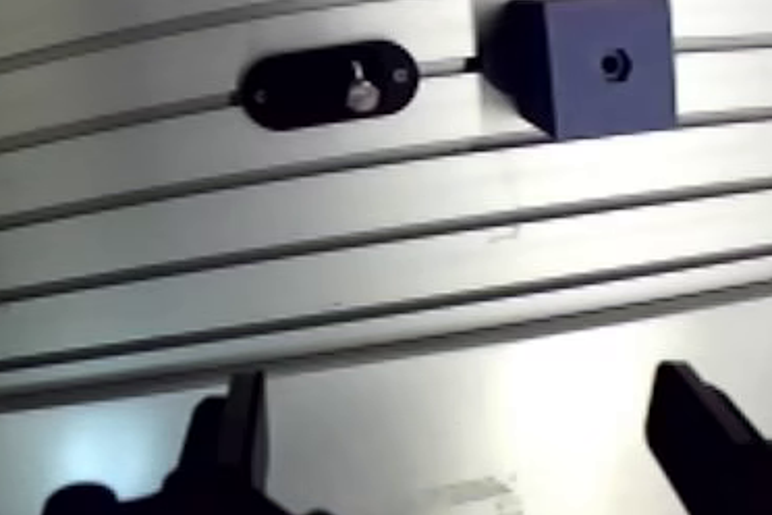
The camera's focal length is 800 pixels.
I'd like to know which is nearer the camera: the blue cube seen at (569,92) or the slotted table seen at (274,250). the blue cube
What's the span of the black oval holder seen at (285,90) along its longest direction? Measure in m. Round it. 0.11 m
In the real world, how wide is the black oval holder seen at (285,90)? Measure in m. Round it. 0.05 m
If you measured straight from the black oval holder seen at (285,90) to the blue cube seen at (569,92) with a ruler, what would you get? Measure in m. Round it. 0.16 m
